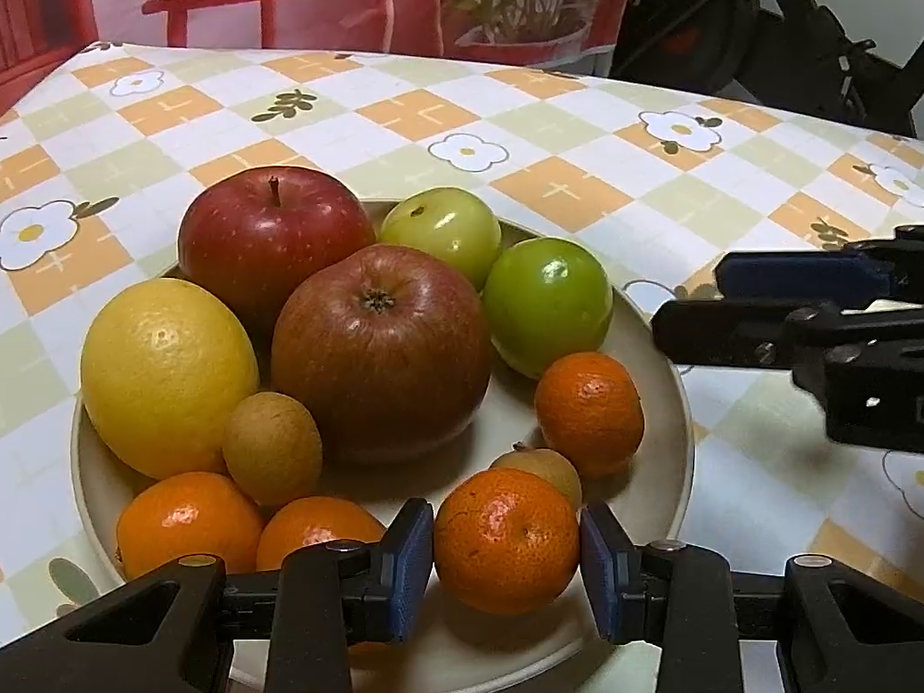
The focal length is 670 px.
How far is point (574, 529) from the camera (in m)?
0.148
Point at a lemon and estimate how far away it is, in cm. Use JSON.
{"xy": [167, 374], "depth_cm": 16.2}
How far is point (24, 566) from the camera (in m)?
0.164
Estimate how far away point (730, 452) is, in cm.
23.6
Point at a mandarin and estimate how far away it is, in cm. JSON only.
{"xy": [506, 539], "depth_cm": 14.1}
